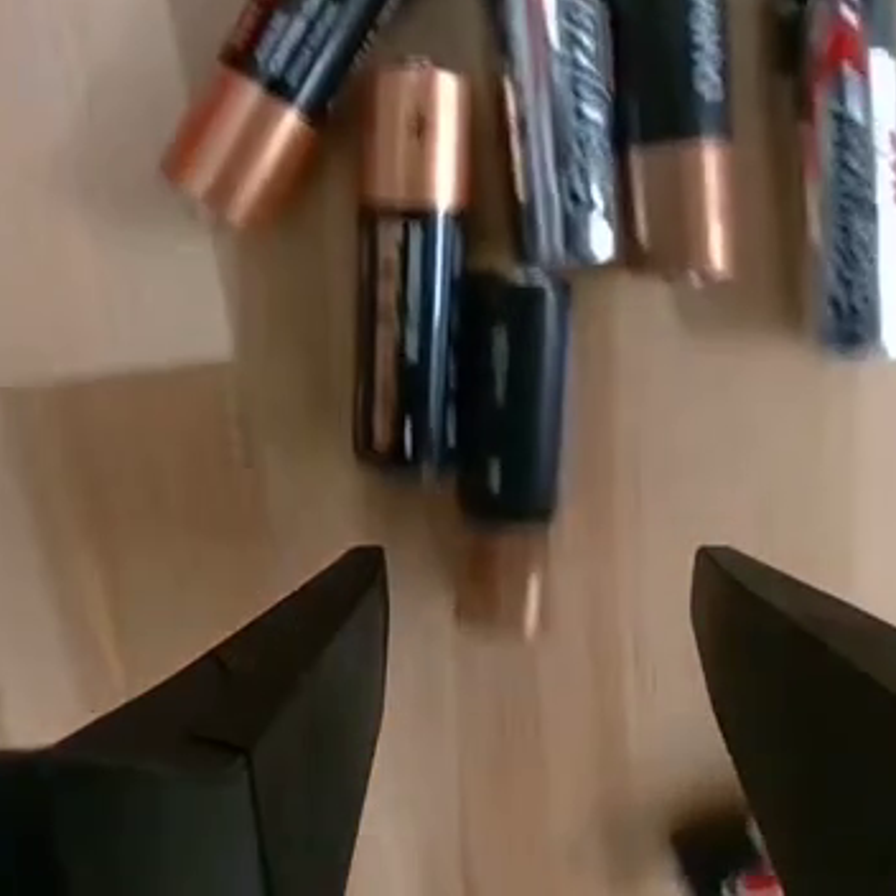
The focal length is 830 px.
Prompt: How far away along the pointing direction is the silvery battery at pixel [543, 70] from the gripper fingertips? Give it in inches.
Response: 0.3 in

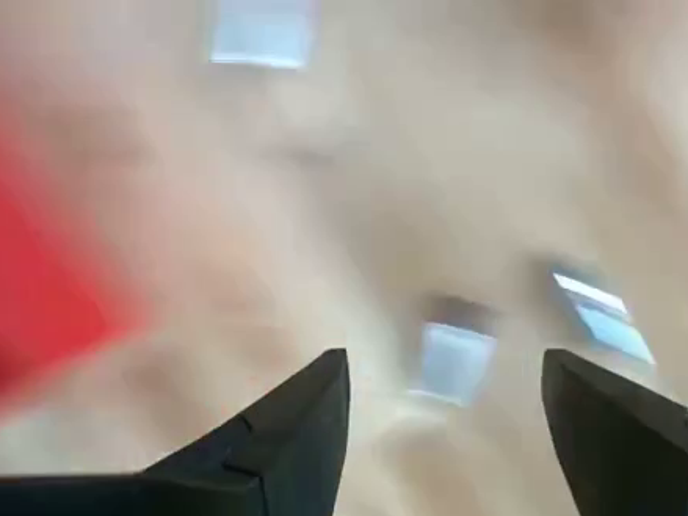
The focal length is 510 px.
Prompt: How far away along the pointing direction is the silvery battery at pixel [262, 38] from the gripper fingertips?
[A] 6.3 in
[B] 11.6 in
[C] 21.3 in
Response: A

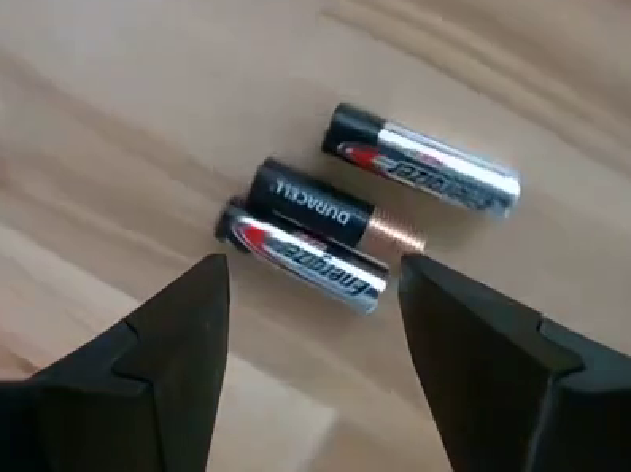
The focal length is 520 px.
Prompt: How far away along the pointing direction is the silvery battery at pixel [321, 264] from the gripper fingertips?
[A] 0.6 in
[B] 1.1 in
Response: B

